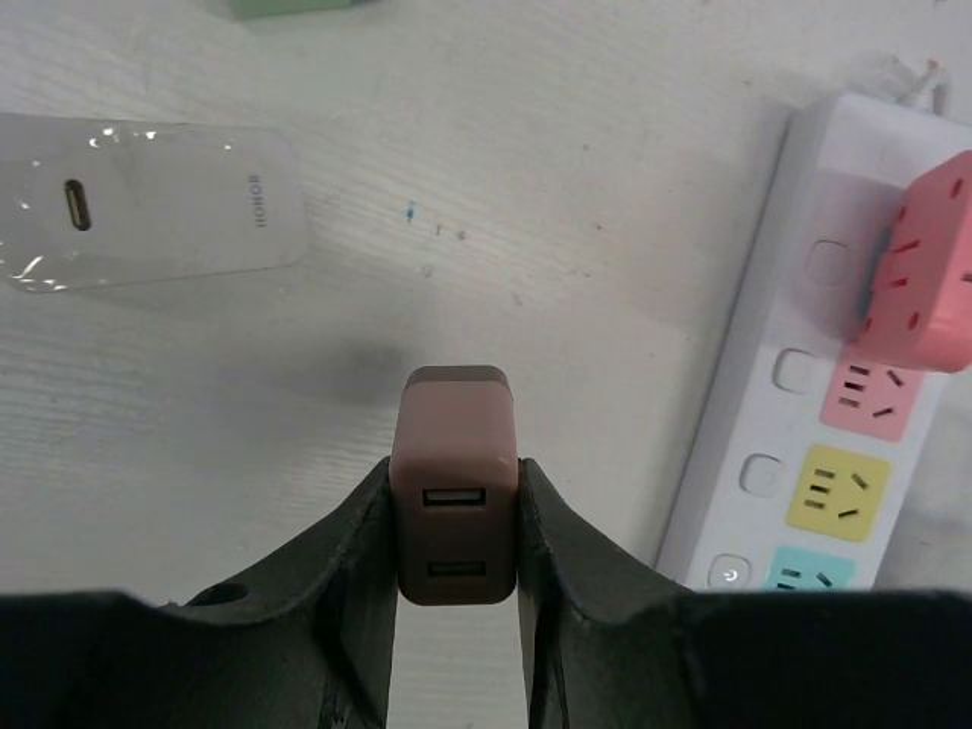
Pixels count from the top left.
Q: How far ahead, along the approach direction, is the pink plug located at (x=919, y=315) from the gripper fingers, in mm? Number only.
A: 45
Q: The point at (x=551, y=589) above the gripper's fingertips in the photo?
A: no
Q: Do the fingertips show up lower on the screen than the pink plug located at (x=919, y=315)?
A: yes
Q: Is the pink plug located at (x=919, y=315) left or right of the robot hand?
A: right
